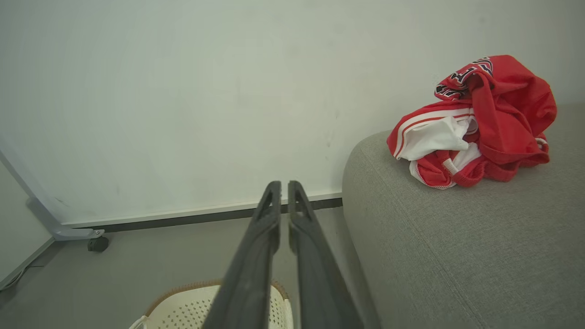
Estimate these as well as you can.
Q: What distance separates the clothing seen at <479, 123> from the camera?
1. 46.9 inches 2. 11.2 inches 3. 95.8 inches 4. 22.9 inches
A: 2.
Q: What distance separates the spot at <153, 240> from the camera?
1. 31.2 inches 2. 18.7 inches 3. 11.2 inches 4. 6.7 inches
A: 1.
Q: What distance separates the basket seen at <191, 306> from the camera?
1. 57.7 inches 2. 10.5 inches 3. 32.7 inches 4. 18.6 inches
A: 4.
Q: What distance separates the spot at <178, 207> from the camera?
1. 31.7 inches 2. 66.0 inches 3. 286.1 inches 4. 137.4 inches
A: 1.
